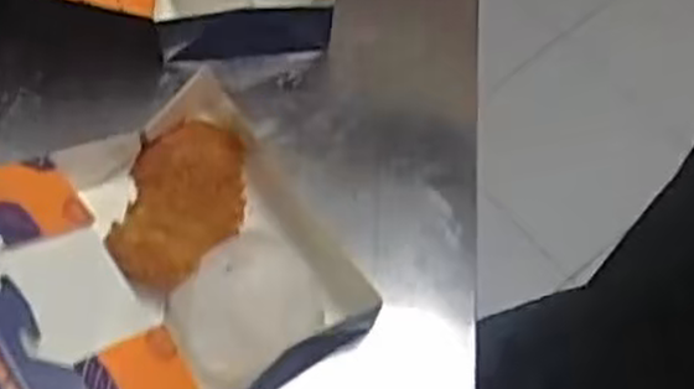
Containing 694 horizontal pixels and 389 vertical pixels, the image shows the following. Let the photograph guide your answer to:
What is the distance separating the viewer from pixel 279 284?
1.665ft

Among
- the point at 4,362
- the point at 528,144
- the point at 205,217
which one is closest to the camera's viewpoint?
the point at 4,362

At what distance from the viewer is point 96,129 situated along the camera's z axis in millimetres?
607

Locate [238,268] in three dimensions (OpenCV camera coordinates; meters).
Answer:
(-0.059, 0.040, 0.506)

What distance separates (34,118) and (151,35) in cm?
9.6

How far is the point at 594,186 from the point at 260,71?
0.805 feet

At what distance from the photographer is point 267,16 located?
0.581 meters

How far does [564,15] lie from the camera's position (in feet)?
2.048

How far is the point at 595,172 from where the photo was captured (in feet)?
2.217

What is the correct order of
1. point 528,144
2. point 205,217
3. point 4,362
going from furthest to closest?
point 528,144
point 205,217
point 4,362

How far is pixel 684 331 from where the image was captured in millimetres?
581

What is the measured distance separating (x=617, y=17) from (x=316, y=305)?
0.289 meters

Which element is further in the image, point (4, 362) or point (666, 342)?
point (666, 342)

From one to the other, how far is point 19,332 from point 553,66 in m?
0.389

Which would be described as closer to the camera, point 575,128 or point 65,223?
point 65,223

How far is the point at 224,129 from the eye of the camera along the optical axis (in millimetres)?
579

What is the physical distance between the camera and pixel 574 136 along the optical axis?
26.19 inches

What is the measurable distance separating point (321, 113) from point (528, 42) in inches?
5.55

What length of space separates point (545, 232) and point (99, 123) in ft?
1.047

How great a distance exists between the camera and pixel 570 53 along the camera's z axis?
25.14 inches

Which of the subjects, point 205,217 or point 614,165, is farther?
point 614,165

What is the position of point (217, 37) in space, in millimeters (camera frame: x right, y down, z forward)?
(-82, -100, 589)

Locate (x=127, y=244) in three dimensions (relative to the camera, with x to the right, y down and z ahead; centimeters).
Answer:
(-12.5, 2.9, 52.4)
